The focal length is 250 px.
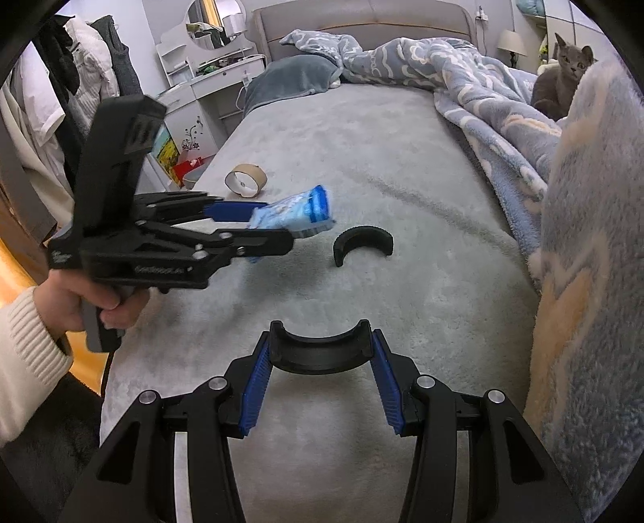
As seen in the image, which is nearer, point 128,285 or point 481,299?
point 128,285

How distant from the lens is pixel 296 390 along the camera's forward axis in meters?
0.146

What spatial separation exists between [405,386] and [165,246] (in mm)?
125

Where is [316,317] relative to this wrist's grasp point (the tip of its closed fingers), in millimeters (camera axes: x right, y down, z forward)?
(-5, -3, 50)

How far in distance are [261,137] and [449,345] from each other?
518 mm

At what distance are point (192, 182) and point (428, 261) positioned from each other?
1.368 m

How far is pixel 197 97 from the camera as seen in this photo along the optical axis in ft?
3.737

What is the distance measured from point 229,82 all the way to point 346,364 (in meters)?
1.669

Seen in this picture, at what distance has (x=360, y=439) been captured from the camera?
0.119 m

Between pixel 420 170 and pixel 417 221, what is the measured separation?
0.107m

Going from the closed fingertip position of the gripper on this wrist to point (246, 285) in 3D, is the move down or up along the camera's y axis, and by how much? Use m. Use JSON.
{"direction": "up", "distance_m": 0.024}

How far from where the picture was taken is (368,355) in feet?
0.355

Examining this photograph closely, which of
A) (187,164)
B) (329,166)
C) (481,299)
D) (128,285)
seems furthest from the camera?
(187,164)

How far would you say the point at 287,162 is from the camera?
0.356 metres

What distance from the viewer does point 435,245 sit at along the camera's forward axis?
7.90 inches

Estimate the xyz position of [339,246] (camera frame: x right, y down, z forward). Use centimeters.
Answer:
(1.5, -2.0, 19.9)

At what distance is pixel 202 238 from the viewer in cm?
12.6

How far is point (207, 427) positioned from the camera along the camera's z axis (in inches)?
2.02

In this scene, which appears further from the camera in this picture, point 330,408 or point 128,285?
point 330,408

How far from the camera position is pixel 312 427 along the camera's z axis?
12.9 cm

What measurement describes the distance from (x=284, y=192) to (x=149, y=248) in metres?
0.213

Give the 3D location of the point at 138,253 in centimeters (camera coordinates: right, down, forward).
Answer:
(-9.1, -0.9, 9.8)

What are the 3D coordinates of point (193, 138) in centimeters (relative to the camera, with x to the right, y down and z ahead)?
(-88.5, -91.5, 136.5)

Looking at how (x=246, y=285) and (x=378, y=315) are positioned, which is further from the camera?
(x=246, y=285)

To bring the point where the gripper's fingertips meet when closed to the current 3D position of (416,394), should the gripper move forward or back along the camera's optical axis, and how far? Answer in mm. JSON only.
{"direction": "back", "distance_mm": 62}

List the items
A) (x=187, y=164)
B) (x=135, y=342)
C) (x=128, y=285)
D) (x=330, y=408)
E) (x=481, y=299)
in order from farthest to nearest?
(x=187, y=164) > (x=135, y=342) > (x=481, y=299) > (x=330, y=408) > (x=128, y=285)

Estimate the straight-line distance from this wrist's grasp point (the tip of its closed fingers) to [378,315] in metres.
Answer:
0.057
